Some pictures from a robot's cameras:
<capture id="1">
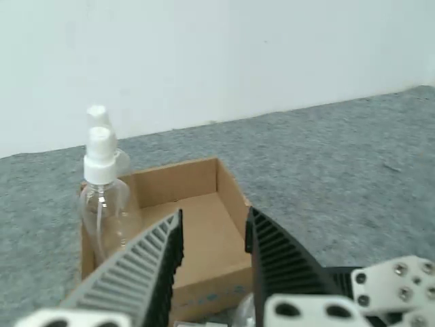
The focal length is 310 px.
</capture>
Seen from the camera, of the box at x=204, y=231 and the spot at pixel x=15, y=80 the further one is the spot at pixel x=15, y=80.
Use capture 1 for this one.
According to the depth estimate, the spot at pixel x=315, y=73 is 591mm from the camera.
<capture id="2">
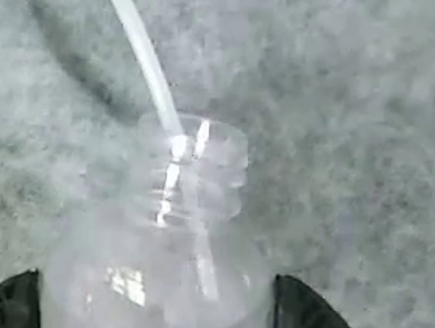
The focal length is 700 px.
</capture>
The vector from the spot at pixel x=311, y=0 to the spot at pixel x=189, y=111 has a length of 32mm.
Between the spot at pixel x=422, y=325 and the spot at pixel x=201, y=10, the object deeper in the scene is the spot at pixel x=422, y=325.
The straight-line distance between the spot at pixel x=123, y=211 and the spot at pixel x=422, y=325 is 79mm.
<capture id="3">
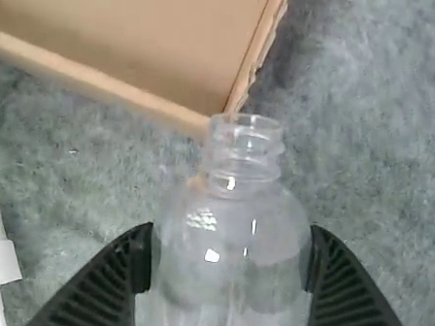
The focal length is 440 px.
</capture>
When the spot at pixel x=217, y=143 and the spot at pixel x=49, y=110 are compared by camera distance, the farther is the spot at pixel x=49, y=110.
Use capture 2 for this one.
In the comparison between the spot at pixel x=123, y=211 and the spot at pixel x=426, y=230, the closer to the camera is the spot at pixel x=123, y=211.
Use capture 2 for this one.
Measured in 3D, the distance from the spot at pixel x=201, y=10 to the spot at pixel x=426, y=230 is 70mm.
